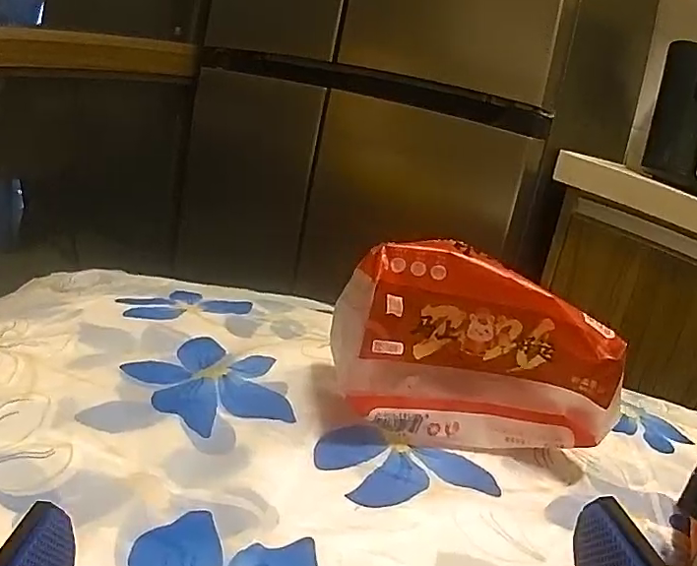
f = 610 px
the spot at pixel <185, 226> observed depth (inches):
49.0
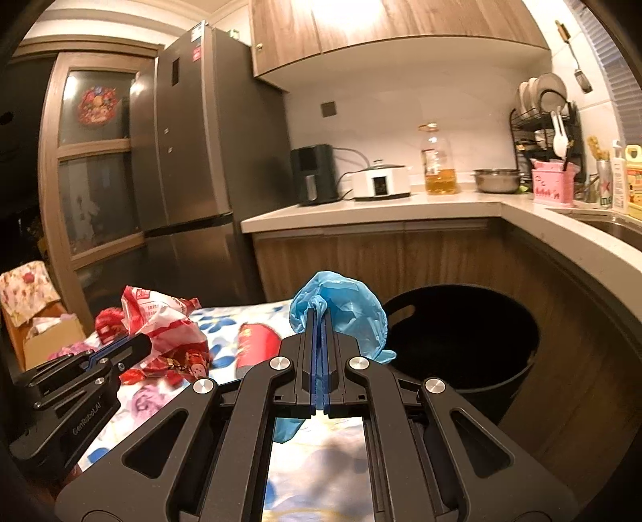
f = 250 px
the spot at pixel <194, 409> observed depth (inches):
2.2
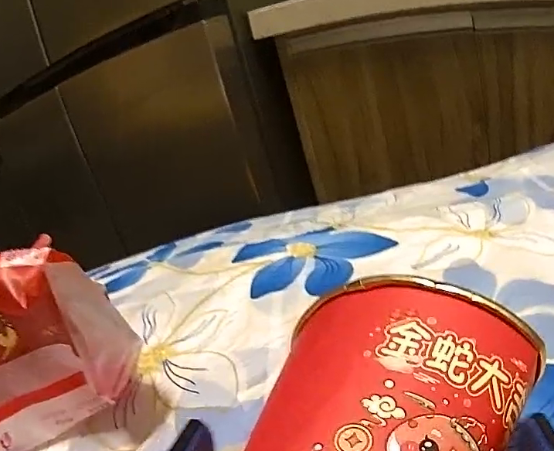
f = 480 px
the spot at pixel <475, 436> observed depth (inches):
3.5
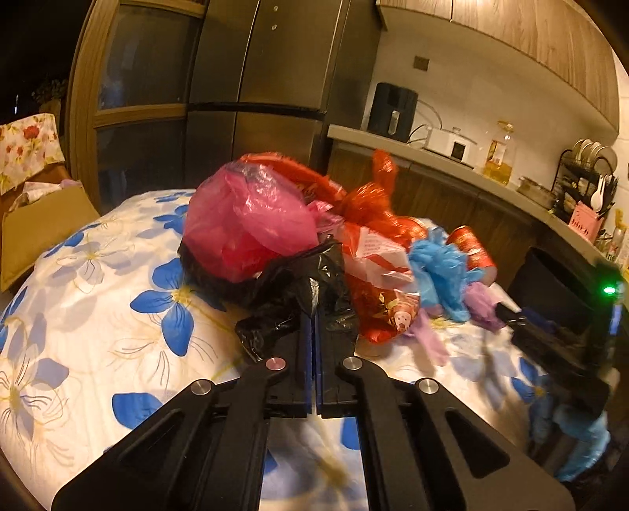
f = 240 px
the spot at pixel <506, 209> observed depth (inches):
28.4
